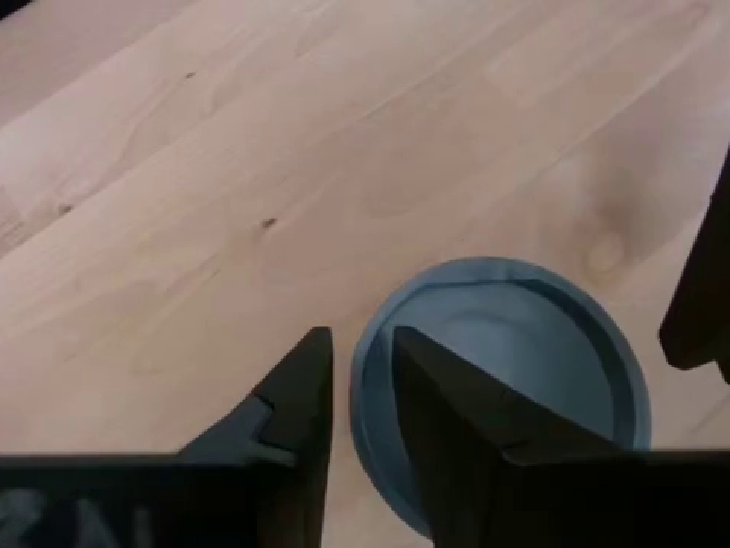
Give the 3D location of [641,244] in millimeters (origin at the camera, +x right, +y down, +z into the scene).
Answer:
(96, -10, 182)

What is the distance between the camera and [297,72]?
0.622 feet

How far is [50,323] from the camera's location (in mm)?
160

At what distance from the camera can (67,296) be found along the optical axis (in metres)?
0.163

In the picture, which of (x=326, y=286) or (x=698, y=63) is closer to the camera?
(x=326, y=286)

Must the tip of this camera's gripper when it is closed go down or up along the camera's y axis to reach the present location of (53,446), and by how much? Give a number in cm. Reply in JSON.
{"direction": "down", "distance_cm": 3.9}

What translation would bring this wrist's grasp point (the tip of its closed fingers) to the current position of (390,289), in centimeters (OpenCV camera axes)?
(0.9, -1.3, 6.2)

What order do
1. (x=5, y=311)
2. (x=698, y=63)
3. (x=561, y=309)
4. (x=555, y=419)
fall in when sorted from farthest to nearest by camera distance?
(x=698, y=63) → (x=5, y=311) → (x=561, y=309) → (x=555, y=419)

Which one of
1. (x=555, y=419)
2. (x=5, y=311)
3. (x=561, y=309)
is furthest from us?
(x=5, y=311)

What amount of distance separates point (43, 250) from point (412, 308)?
13.6cm

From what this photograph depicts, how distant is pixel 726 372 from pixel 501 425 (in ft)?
0.302

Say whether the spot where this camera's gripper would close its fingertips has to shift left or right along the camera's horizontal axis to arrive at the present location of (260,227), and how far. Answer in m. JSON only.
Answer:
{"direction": "left", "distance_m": 0.037}

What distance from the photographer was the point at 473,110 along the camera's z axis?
7.51 inches

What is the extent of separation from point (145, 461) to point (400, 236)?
0.149m

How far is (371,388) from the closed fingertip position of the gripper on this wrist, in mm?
11

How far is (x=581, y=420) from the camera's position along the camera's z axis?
0.119 metres

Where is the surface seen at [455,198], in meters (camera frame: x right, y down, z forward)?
(0.032, -0.027, 0.182)

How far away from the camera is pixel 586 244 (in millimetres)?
181

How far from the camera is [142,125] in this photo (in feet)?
0.591

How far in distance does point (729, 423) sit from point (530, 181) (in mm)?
101

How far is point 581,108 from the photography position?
194 millimetres

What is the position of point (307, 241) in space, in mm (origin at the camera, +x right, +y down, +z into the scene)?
(-21, -12, 174)

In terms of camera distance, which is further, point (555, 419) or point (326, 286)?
point (326, 286)

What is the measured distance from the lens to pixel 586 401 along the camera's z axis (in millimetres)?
119

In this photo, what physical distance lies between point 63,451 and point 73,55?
151 mm

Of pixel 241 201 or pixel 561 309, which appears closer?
pixel 561 309

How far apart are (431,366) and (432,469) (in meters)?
0.017
